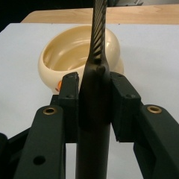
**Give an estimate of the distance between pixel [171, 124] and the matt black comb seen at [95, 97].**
From pixel [171, 124] to the matt black comb seen at [95, 97] it is 3.8 cm.

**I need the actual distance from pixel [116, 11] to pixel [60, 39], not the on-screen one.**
From pixel [116, 11] to pixel [60, 39] it is 27.0 cm.

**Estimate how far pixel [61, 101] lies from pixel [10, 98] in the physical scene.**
As the crow flies, pixel [10, 98] to pixel [61, 101] is 28.3 cm.

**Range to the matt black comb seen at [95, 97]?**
In camera coordinates, the matt black comb seen at [95, 97] has a depth of 8.7 cm.

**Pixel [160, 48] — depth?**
Along the camera's viewing axis, pixel [160, 48] is 28.2 cm out.

